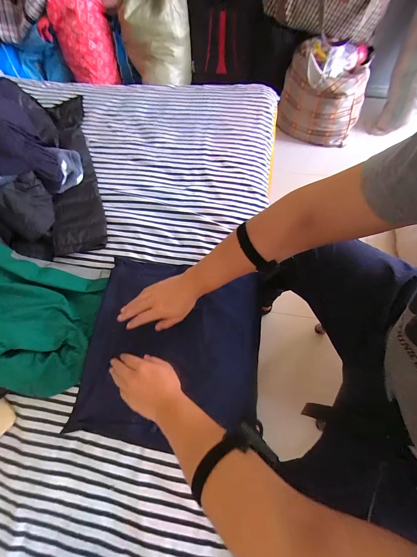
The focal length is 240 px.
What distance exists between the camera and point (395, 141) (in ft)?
4.279

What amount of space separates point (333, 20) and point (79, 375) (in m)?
1.669

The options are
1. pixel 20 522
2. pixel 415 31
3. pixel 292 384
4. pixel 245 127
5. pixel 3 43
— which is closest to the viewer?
pixel 20 522

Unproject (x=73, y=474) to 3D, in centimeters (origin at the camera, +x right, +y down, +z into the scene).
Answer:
(-26.0, 37.7, 45.3)

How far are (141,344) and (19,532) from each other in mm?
378

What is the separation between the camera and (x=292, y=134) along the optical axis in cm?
131.7

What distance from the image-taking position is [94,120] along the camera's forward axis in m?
0.789

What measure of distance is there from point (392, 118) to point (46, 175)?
165.8cm

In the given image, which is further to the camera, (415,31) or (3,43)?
(3,43)

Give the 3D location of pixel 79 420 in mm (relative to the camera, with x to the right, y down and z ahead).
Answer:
(-267, 295, 488)

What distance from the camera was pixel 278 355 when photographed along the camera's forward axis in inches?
39.22

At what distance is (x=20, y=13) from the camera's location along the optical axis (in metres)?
1.171

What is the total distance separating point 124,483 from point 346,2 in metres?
1.791

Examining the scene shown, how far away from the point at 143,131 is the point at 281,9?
0.908 metres

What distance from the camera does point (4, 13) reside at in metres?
1.181

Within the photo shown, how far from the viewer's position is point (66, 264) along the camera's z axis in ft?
1.921

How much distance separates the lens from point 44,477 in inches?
17.84

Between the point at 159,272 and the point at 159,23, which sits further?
the point at 159,23

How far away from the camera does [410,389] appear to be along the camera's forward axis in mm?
323

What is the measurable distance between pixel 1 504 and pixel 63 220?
59.7cm

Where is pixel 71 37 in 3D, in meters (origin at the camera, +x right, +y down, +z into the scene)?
(-0.689, -1.208, 1.183)

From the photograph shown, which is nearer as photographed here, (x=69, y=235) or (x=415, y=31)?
(x=69, y=235)

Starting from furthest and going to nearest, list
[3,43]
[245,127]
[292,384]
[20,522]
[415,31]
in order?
1. [3,43]
2. [415,31]
3. [292,384]
4. [245,127]
5. [20,522]
